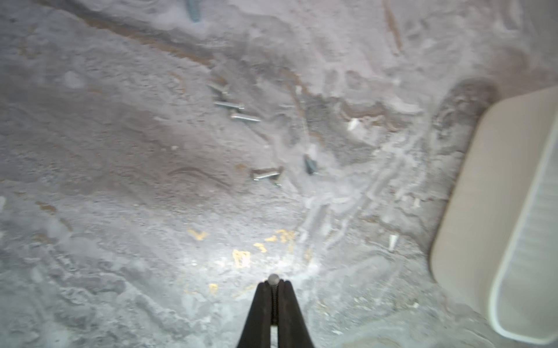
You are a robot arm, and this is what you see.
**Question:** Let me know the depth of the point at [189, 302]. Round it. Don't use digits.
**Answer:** Six inches

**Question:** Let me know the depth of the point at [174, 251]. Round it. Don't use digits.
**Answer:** Six inches

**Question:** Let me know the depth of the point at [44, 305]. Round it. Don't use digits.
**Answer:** Five inches

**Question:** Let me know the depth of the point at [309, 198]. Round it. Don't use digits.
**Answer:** Seven inches

